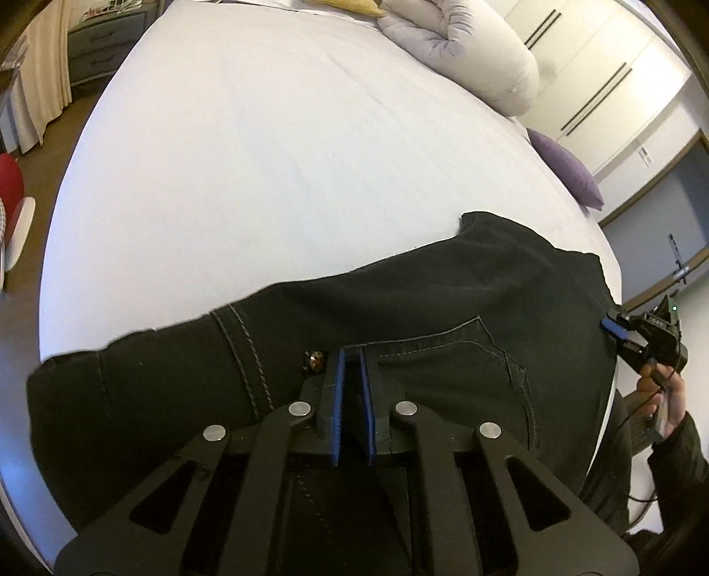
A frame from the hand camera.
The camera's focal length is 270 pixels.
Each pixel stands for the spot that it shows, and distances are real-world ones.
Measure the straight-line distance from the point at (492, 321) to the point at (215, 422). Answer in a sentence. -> I get 7.4 inches.
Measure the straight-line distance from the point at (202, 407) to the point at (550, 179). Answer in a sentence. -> I get 42.4 inches.
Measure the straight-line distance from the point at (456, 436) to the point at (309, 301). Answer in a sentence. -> I get 3.5 inches.
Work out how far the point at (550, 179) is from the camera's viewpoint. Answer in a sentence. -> The depth is 28.1 inches.
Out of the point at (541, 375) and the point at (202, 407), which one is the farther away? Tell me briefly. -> The point at (541, 375), by depth.
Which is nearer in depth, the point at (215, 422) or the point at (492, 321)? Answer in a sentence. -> The point at (215, 422) is nearer the lens.
